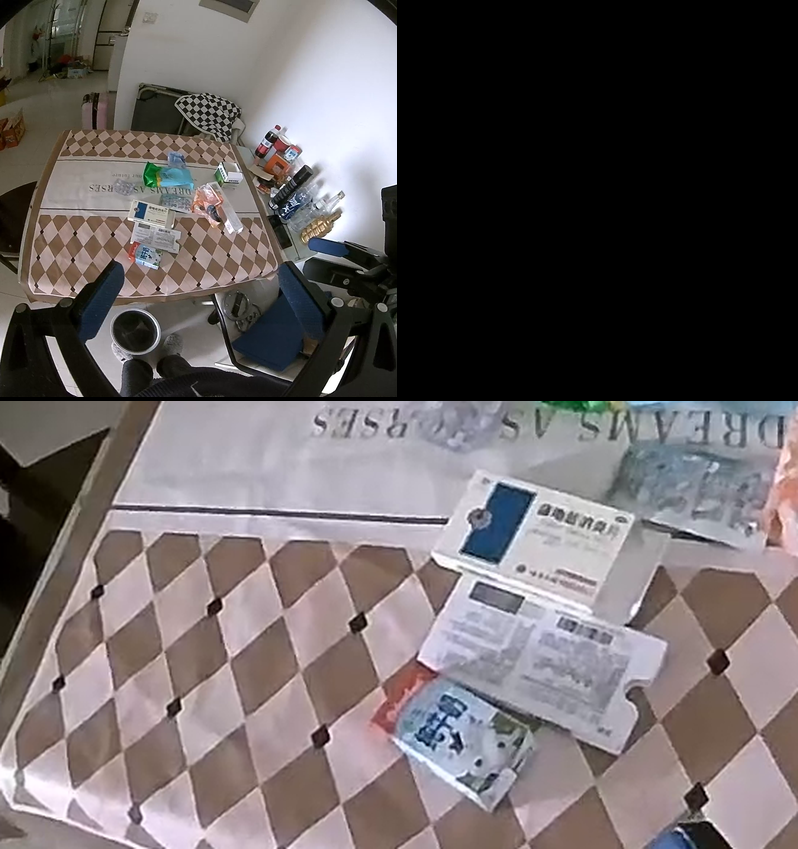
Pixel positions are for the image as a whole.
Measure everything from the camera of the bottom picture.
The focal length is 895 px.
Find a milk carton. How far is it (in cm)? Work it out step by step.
Pixel: (460, 734)
Edges: (428, 767), (478, 693)
Size in pixels = sqrt((478 - 428)^2 + (767 - 693)^2) = 89 px
True size ≈ 5.4 cm
Distance from the camera = focal length * true size / size in pixels = 895 * 5.4 / 89 = 54.3 cm
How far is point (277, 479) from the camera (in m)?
0.699
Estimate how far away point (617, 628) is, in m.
0.508
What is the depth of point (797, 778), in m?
0.415
